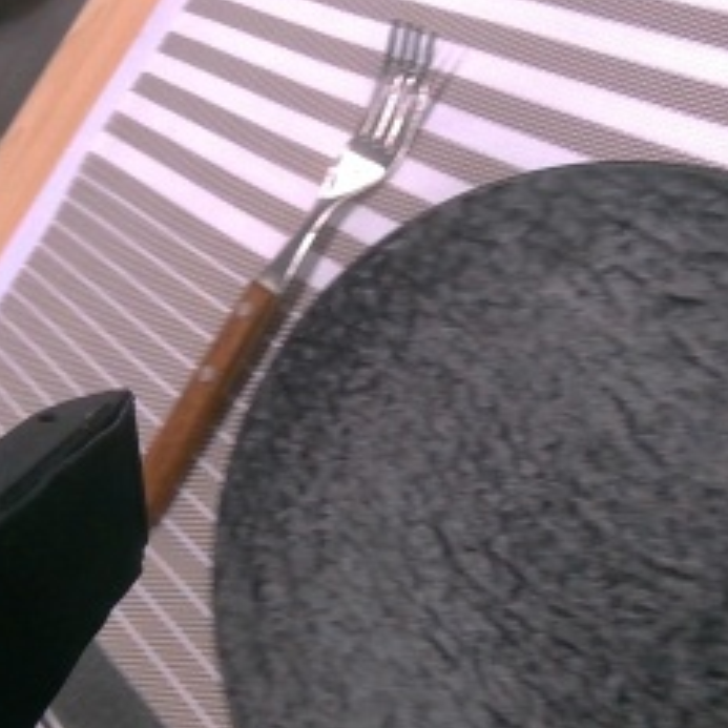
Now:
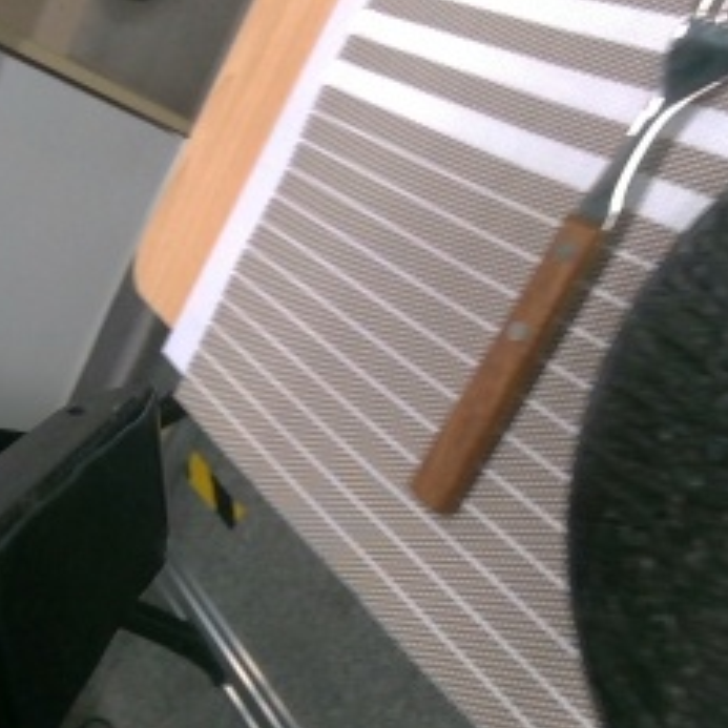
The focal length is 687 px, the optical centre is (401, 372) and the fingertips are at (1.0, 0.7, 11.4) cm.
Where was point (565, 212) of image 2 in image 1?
[254, 277]
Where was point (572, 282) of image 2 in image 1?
[251, 334]
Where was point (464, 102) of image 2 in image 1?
[197, 181]
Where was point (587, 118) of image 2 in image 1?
[283, 204]
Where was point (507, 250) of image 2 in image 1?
[216, 307]
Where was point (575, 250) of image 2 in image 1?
[254, 308]
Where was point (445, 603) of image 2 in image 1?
[139, 606]
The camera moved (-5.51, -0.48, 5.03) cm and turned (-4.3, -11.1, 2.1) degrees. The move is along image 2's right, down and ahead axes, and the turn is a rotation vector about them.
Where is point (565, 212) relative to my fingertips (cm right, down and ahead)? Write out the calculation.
Same point in image 1: (254, 277)
Lens distortion: small
Corrected for the turn = (254, 277) rotated by (4.3, 11.1, -2.1) degrees = (384, 229)
Shift in x = 384 − 565 = -181 px
Pixels from centre = 384 − 401 = -17 px
Depth = (focal length × move right − pixels from centre × move ahead) / shift = (687 × (-5.51) − (-17) × 5.03) / (-181) = (-3785.37 − (-85.51)) / (-181) = -3699.86 / (-181) = 20.4 cm
Right of the camera = (x − centre x) × depth / focal length = (565 − 401) × 20.4 / 687 = 4.9 cm
Down from the camera = (y − centre y) × depth / focal length = (212 − 372) × 20.4 / 687 = -4.8 cm
From the fingertips = (right, down, depth) − fingertips = (4.9, -4.8, 20.4) − (1.0, 0.7, 11.4) = (3.9, -5.5, 9.0) cm
If I closed now, would that point be between the fingertips? no
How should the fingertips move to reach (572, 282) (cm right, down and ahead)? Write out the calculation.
Same point in image 1: (251, 334)
Lens distortion: small
Corrected for the turn = (251, 334) rotated by (4.3, 11.1, -2.1) degrees = (384, 286)
Shift in x = 384 − 572 = -188 px
Pixels from centre = 384 − 401 = -17 px
Depth = (focal length × move right − pixels from centre × move ahead) / shift = (687 × (-5.51) − (-17) × 5.03) / (-188) = (-3785.37 − (-85.51)) / (-188) = -3699.86 / (-188) = 19.7 cm
Right of the camera = (x − centre x) × depth / focal length = (572 − 401) × 19.7 / 687 = 4.9 cm
Down from the camera = (y − centre y) × depth / focal length = (282 − 372) × 19.7 / 687 = -2.6 cm
From the fingertips = (right, down, depth) − fingertips = (4.9, -2.6, 19.7) − (1.0, 0.7, 11.4) = (3.9, -3.3, 8.3) cm
If I closed now, would that point be between the fingertips? no
